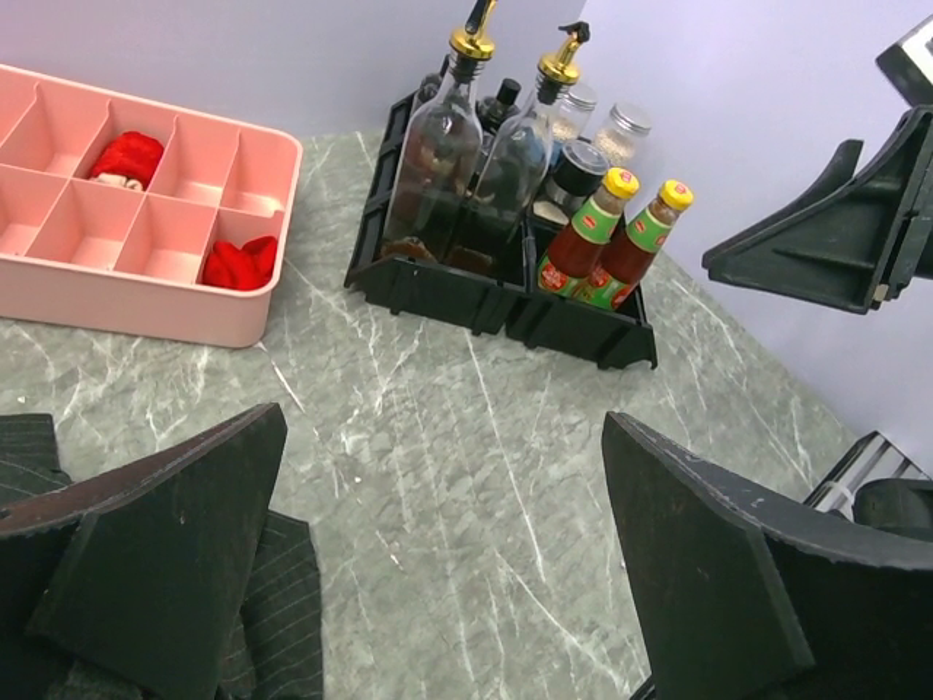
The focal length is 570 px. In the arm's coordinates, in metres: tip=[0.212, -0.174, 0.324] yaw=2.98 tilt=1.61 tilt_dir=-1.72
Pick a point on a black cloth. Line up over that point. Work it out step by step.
Black cloth: pixel (273, 662)
Going straight down, the gripper lands at: (307, 677)
Offset right in the image ≈ -0.023 m
Offset up in the image ≈ 0.006 m
Image right, in the arm's axes = (cos(yaw), sin(yaw)) = (cos(2.98), sin(2.98)) = (-0.987, 0.161)
Image up, in the arm's axes = (-sin(yaw), cos(yaw)) = (-0.161, -0.987)
Move = offset right · image right + offset up · image up = -0.023 · (-0.987, 0.161) + 0.006 · (-0.161, -0.987) = (0.022, -0.010) m
Target = tip + move = (0.212, -0.174) + (0.022, -0.010) = (0.234, -0.184) m
Length of the move = √(0.022² + (-0.010)²) = 0.024 m
Lined up before the move (within 0.02 m)? 0.024 ≥ 0.02, so no
